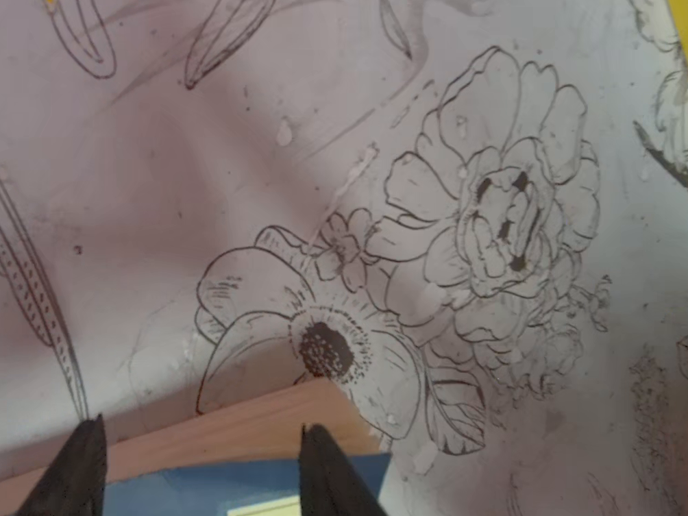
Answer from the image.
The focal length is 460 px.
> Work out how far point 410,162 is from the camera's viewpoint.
15.6 centimeters
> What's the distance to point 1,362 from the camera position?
9.4 centimeters
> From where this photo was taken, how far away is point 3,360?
9.4 centimeters
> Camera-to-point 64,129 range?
8.9 centimeters
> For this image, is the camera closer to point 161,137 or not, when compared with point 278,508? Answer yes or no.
Yes
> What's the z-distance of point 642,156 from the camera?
23.3 centimeters
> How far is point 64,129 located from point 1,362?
5.3 centimeters
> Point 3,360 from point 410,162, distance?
12.6 centimeters
